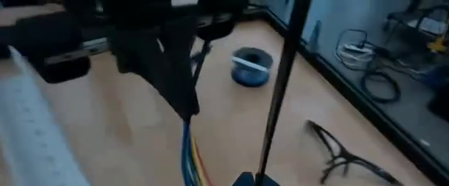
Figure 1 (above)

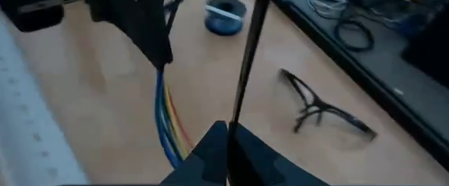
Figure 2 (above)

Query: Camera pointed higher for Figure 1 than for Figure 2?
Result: Yes.
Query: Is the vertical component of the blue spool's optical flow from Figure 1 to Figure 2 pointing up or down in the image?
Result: Up.
